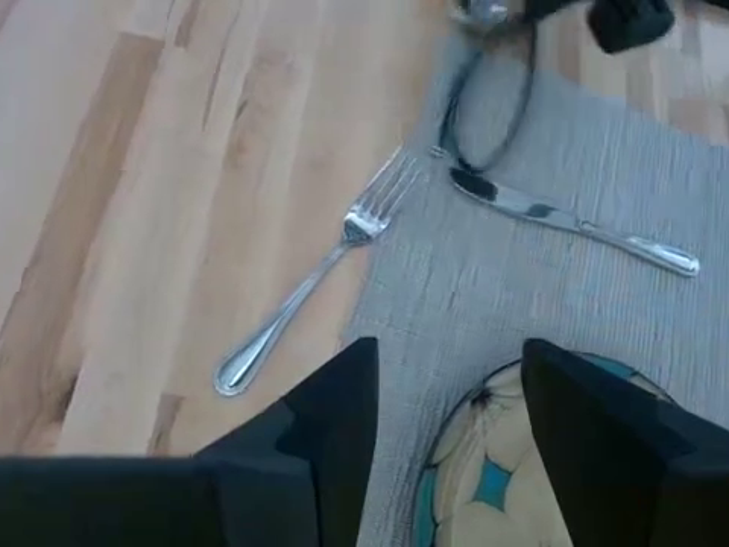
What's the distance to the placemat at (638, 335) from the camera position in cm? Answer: 35.0
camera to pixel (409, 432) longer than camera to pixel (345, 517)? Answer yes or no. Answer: yes
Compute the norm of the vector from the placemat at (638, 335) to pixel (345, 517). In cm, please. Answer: 34.6
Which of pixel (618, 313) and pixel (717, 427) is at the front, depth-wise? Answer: pixel (717, 427)
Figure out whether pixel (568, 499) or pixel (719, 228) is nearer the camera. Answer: pixel (568, 499)
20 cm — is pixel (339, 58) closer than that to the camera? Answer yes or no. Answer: no
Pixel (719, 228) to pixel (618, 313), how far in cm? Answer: 13.7
